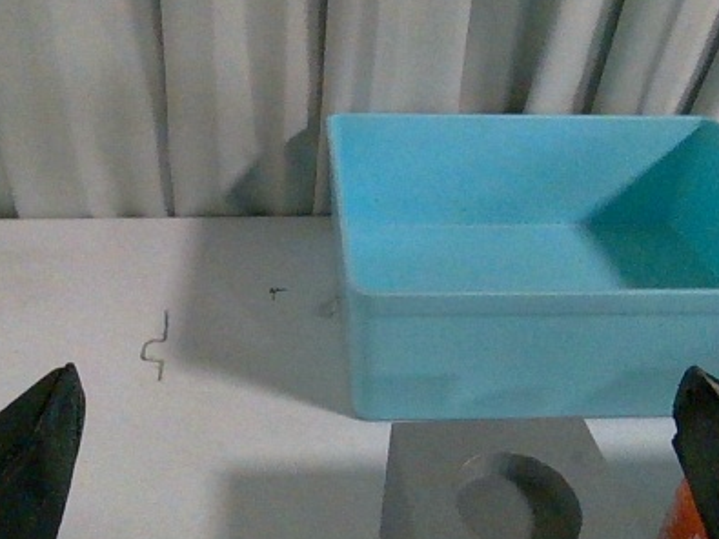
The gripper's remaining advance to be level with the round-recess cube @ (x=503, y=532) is 11.7 cm.
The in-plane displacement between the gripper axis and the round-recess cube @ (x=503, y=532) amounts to 7.6 cm to the right and 19.1 cm down.
